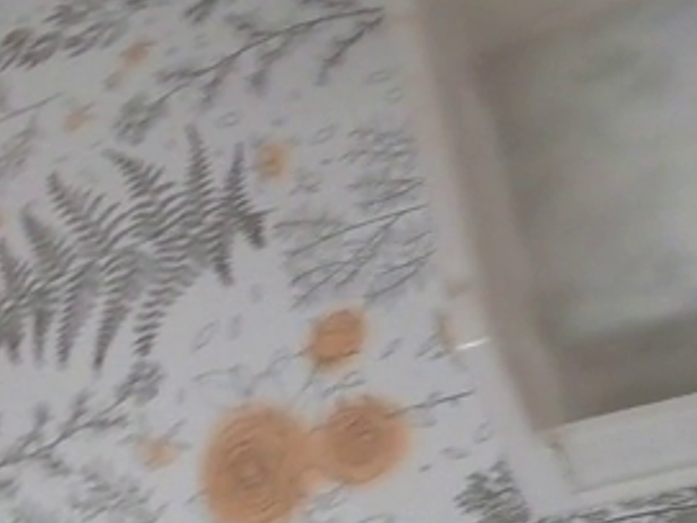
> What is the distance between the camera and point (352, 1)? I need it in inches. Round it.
16 inches, roughly.
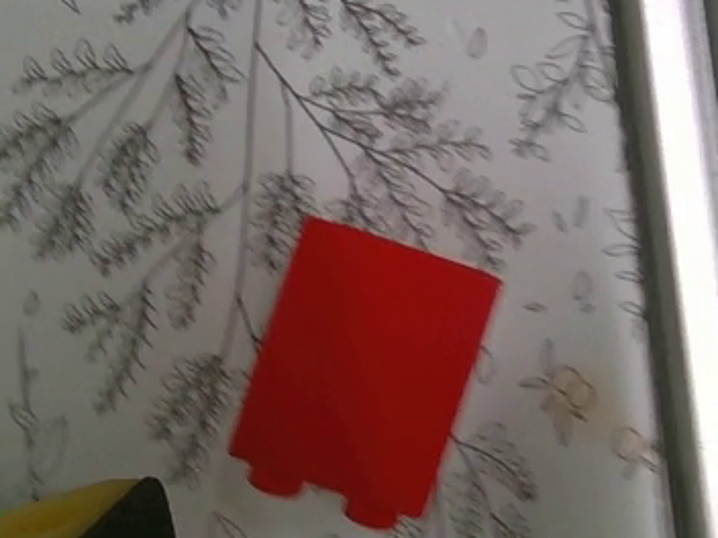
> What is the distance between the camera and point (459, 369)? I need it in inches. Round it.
5 inches, roughly.
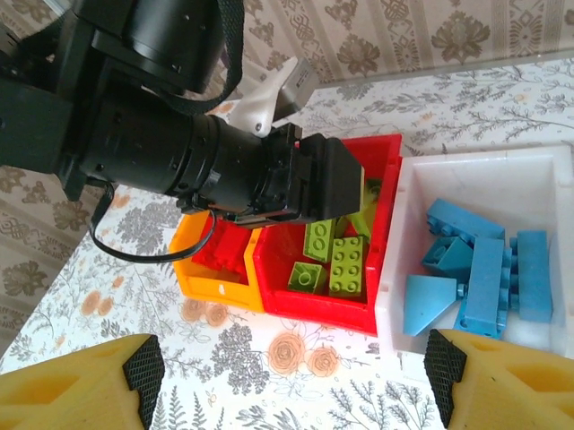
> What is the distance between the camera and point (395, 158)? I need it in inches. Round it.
13 inches, roughly.
